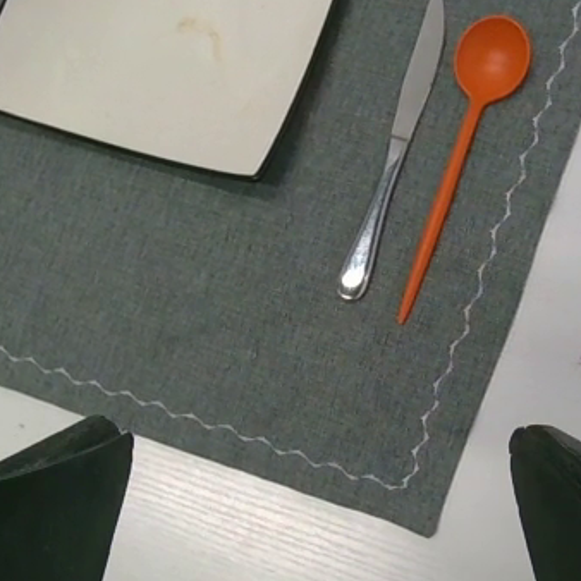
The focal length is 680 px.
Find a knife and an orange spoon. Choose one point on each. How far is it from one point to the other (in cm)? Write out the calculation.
Knife: pixel (354, 279), depth: about 38.0 cm
Orange spoon: pixel (495, 50), depth: about 36.8 cm
Gap in the image plane: about 14.6 cm
Depth gap = 38.0 - 36.8 = 1.2 cm
Straight-line distance = sqrt(gap in the image plane^2 + depth gap^2) = sqrt(14.6^2 + 1.2^2) = 14.6 cm
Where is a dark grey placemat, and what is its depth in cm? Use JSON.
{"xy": [136, 291], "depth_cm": 40.7}
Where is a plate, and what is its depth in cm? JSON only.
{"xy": [167, 50], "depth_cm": 41.0}
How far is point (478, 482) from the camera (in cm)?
35.9
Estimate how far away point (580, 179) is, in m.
0.36
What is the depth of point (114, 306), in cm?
40.8
